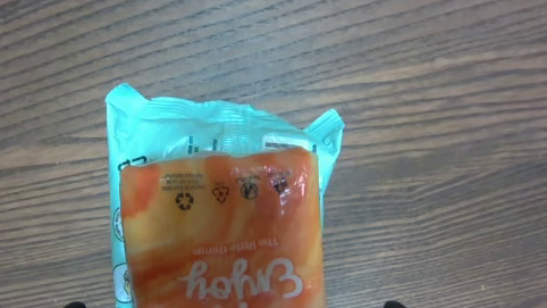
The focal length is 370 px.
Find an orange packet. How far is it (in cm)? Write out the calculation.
Position in the image: (221, 210)
Opposite edges: (131, 282), (321, 271)
Span in the image = √((321 - 131)² + (282 - 271)²) = 190 px
Physical span ≈ 5.1 cm
Depth = focal length × physical span / span in the image = 370 × 5.1 / 190 = 9.9 cm
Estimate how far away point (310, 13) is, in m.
0.21
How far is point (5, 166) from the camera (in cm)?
22.0
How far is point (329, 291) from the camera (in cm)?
23.5
